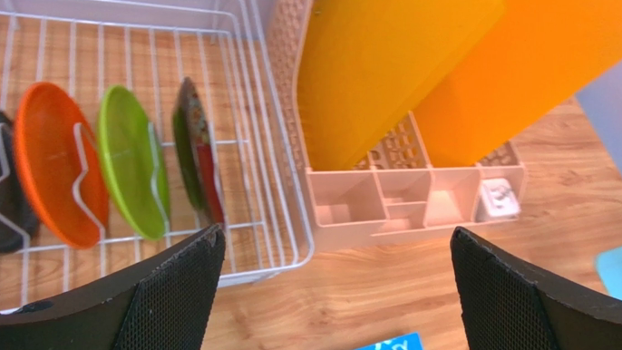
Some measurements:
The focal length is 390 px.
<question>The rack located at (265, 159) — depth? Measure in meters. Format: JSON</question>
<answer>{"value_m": 0.52}</answer>
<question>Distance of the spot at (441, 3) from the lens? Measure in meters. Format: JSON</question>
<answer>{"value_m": 0.30}</answer>
